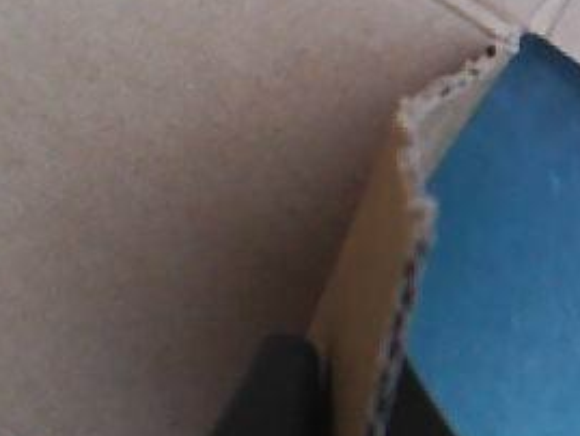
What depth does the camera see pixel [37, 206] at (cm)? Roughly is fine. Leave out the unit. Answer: 18
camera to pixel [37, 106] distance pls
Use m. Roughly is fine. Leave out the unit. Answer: 0.18
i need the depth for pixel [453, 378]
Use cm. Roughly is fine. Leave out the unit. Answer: 19
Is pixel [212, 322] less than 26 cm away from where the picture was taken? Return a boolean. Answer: True
